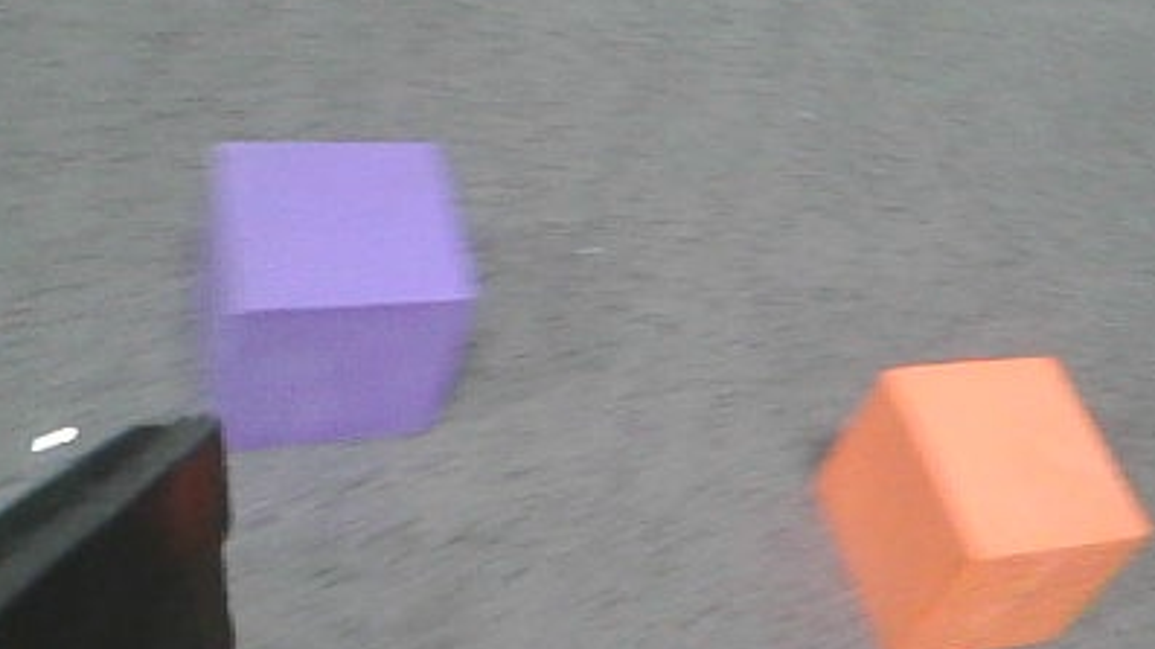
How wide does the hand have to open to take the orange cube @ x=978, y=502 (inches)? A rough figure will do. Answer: Roughly 3 inches
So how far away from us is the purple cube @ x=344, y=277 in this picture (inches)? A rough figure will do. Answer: Roughly 15 inches
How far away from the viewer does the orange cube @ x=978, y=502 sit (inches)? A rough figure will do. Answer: Roughly 15 inches
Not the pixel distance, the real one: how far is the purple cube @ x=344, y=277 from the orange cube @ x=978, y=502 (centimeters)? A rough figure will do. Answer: Roughly 18 centimeters
